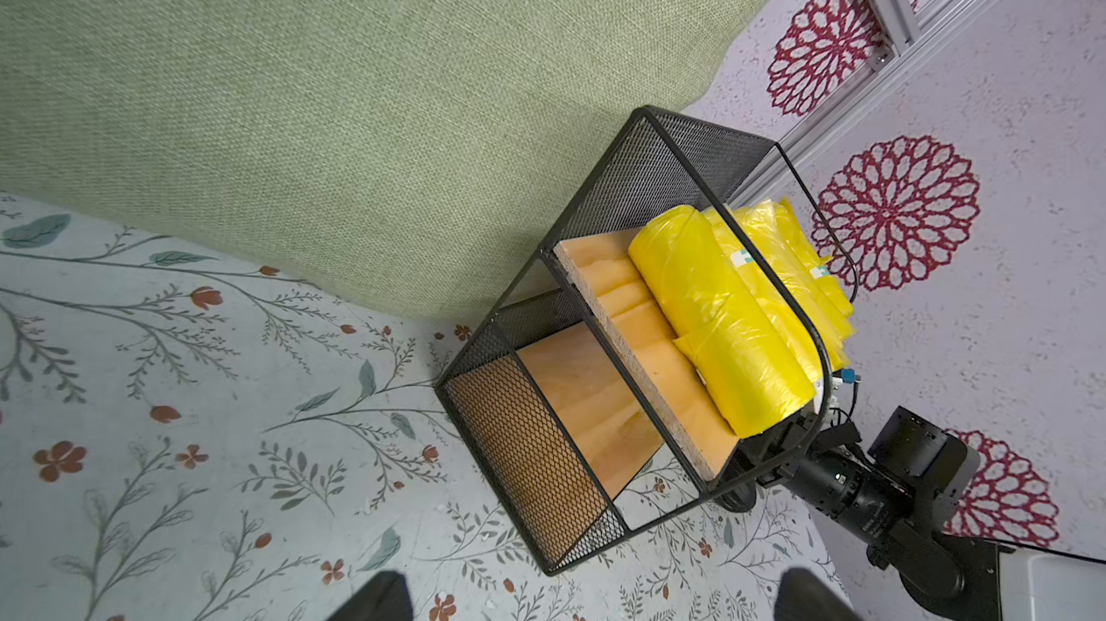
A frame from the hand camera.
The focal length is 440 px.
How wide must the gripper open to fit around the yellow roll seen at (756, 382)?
0.052 m
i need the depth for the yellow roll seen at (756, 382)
0.248 m
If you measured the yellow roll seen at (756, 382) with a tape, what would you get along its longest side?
0.131 m
